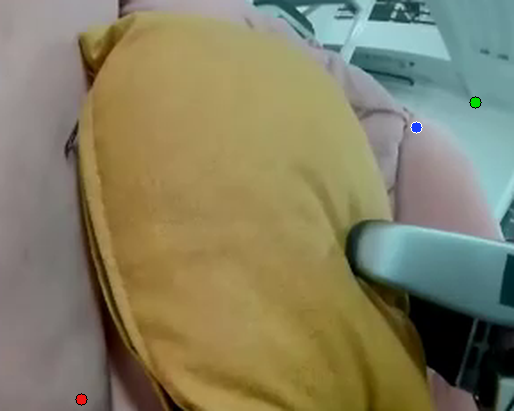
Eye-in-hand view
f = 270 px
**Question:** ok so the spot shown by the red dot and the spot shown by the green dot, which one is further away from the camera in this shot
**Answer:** The spot shown by the green dot.

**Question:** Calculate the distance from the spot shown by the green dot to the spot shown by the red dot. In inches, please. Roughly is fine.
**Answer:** 207 in.

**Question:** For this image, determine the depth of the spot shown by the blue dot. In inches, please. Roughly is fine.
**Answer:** 15 in.

